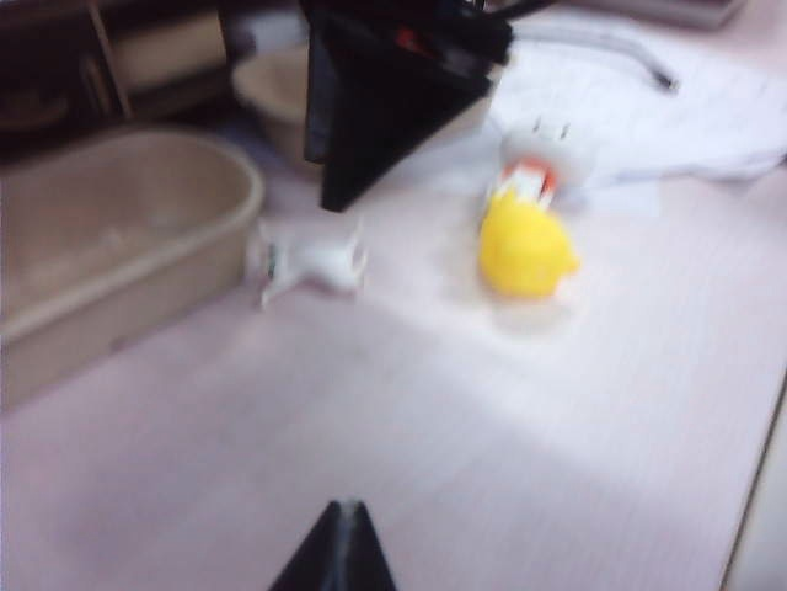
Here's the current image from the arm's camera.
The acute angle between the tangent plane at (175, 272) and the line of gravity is 17°.
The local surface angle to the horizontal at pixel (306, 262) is 0°.
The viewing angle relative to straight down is 47°.
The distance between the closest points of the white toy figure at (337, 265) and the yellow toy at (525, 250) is 5.8 cm.
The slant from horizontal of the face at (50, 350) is 71°.
